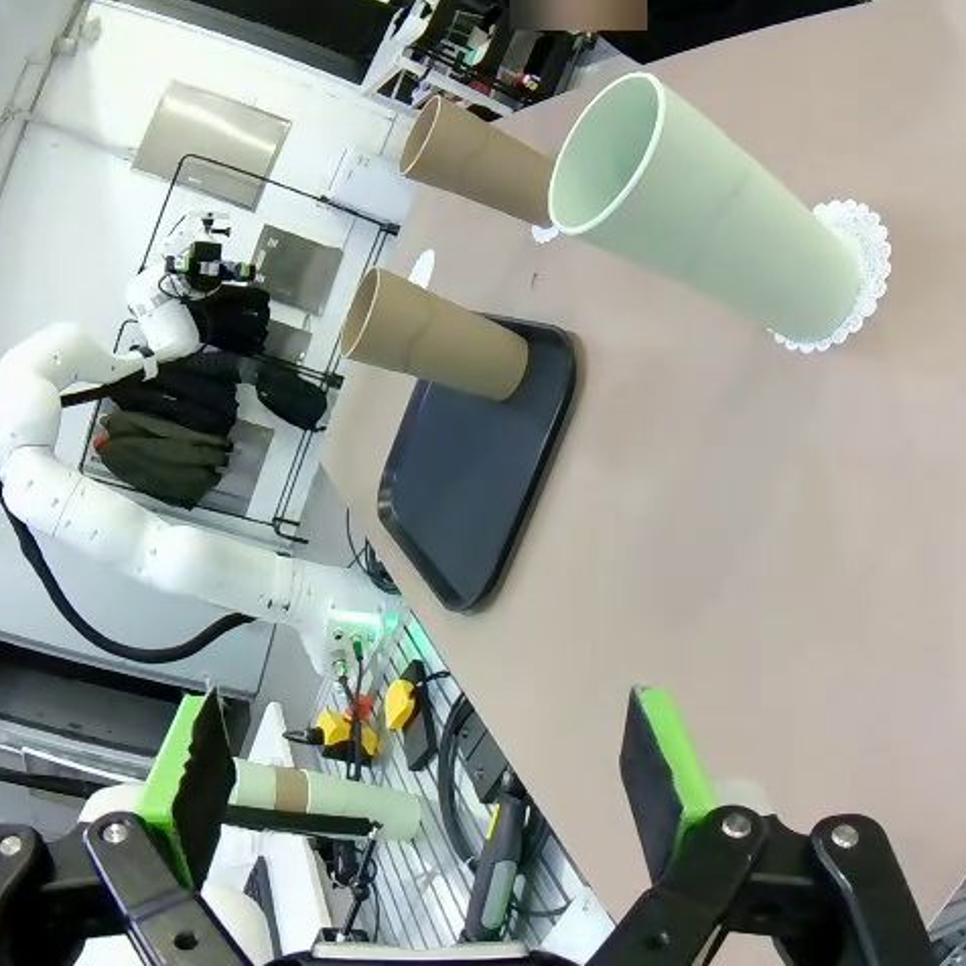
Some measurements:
> Does sliding the tan cup at column 400, row 327 across to the mint cup at column 654, row 185 bring it closer to the camera or take it farther from the camera?
closer
> To end up at the black tray at column 469, row 459, does the mint cup at column 654, row 185 have to move farther from the camera or closer to it?
farther
> The tan cup at column 400, row 327 doesn't move. Which way, right or left, does the mint cup at column 654, row 185 need to travel in the image to reach it?
left
> one word, left or right: which side of the black tray at column 469, row 459 is the mint cup at column 654, row 185 on in the picture?
right
> Is the tan cup at column 400, row 327 more than 0.092 m wide? Reply YES or NO.
NO
> For reaching the black tray at column 469, row 459, does the mint cup at column 654, row 185 go up or down in the picture?
down
